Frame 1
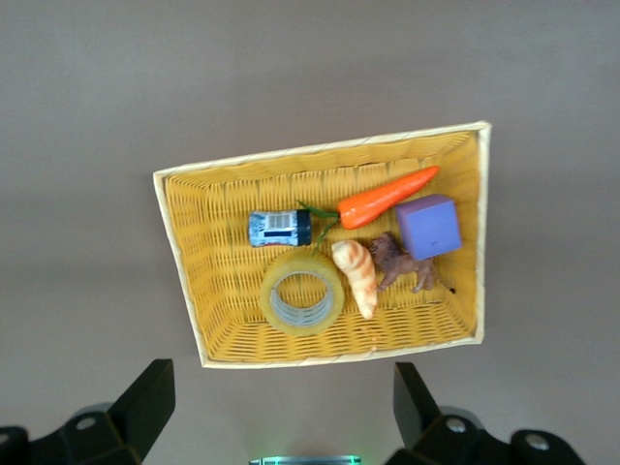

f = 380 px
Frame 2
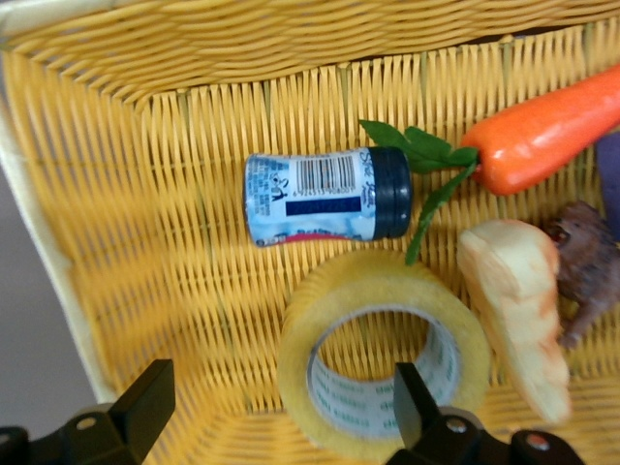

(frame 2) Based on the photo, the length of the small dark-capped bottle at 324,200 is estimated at 7.8 centimeters.
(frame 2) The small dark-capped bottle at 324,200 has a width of 4.1 centimeters.
